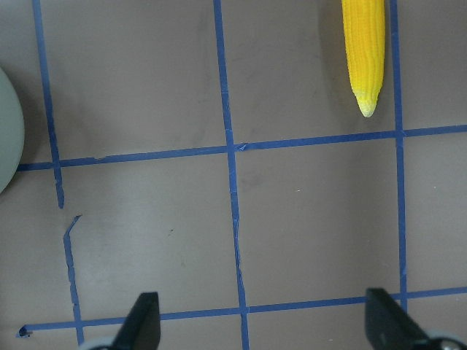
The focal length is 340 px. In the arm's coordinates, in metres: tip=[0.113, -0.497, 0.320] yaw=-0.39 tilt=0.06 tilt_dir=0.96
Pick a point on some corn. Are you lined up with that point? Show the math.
Corn: at (363, 14)
Spot straight below the gripper: (242, 207)
Error right in the picture: about 0.152 m
Error up in the picture: about 0.241 m
Picture right, in the arm's axes = (cos(yaw), sin(yaw)) = (cos(-0.39), sin(-0.39)) = (0.925, -0.380)
Picture up, in the arm's axes = (-sin(yaw), cos(yaw)) = (0.380, 0.925)
Move = error right * picture right + error up * picture up = 0.152 * (0.925, -0.380) + 0.241 * (0.380, 0.925) = (0.232, 0.165) m
Goal = tip + move = (0.113, -0.497) + (0.232, 0.165) = (0.345, -0.332) m
Distance to move = sqrt(0.232^2 + 0.165^2) = 0.285 m
Lined up (within 0.02 m)? 0.285 >= 0.02, so no
